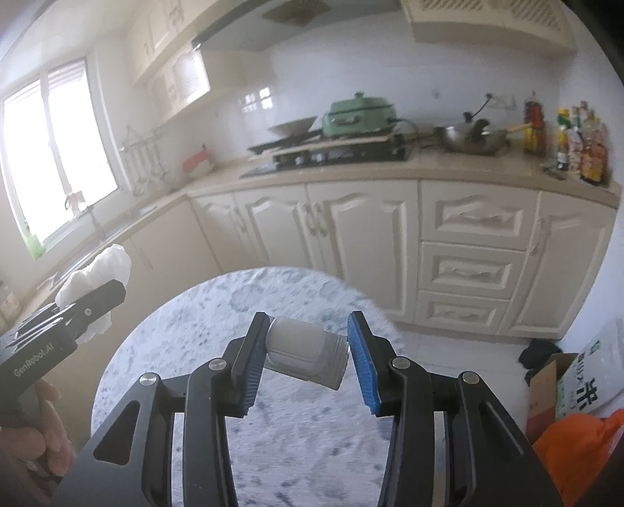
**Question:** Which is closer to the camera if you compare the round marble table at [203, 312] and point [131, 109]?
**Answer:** The round marble table at [203, 312], I think.

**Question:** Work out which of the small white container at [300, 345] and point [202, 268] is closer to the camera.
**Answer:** That's the small white container at [300, 345].

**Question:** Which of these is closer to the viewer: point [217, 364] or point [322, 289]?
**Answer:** Going with point [217, 364].

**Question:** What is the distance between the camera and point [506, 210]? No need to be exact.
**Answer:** Approximately 539 mm.

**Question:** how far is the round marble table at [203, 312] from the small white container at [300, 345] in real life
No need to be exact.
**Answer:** Straight line: 396 mm.

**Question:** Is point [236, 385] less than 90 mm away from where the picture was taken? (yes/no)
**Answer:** Yes

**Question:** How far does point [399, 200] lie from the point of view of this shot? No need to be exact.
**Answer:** It's roughly 721 mm from the lens.

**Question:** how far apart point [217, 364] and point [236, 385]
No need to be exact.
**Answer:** Roughly 11 mm in a straight line.

